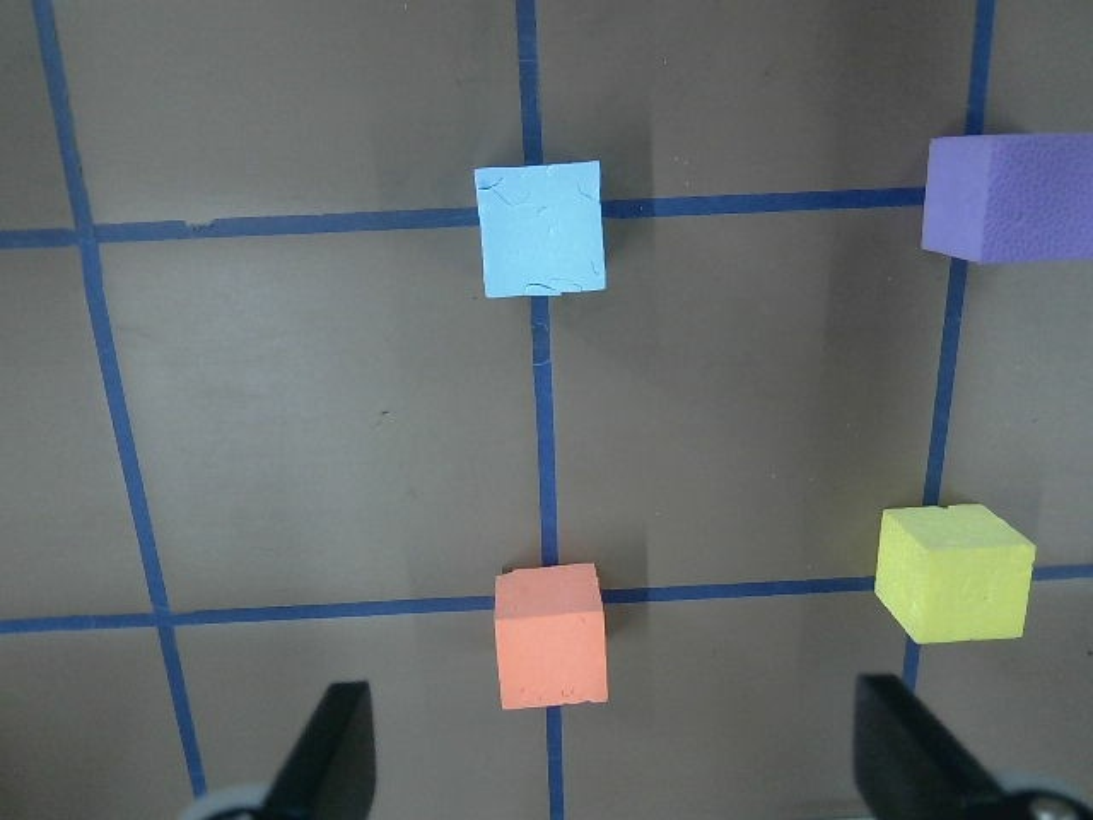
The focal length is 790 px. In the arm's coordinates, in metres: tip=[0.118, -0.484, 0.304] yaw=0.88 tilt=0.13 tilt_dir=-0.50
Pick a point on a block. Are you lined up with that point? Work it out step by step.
Block: pixel (953, 568)
Spot straight below the gripper: (557, 382)
Offset right in the image ≈ 0.214 m
Offset up in the image ≈ -0.098 m
Image right, in the arm's axes = (cos(yaw), sin(yaw)) = (cos(0.88), sin(0.88)) = (0.637, 0.771)
Image up, in the arm's axes = (-sin(yaw), cos(yaw)) = (-0.771, 0.637)
Move = offset right × image right + offset up × image up = 0.214 × (0.637, 0.771) + (-0.098) × (-0.771, 0.637) = (0.212, 0.103) m
Goal = tip + move = (0.118, -0.484) + (0.212, 0.103) = (0.330, -0.381) m
Length of the move = √(0.212² + 0.103²) = 0.236 m
Lined up (within 0.02 m)? 0.236 ≥ 0.02, so no
